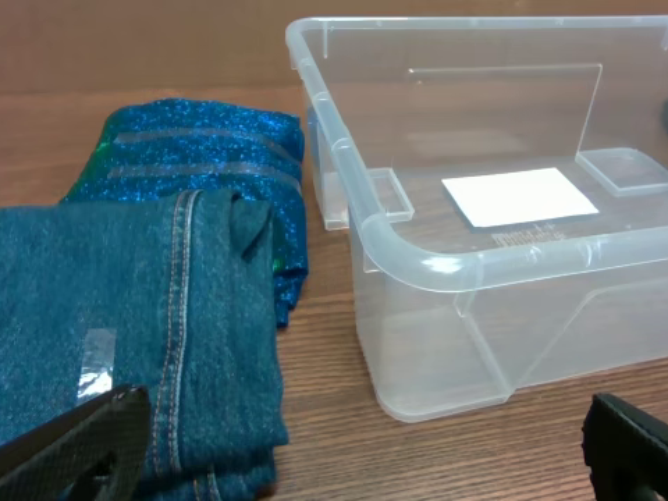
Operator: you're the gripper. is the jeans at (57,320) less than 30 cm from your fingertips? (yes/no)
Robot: Yes
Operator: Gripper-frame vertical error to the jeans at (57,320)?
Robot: 4.9 cm down
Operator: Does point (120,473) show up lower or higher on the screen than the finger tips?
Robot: Lower
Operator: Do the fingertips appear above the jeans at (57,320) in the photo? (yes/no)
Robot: No
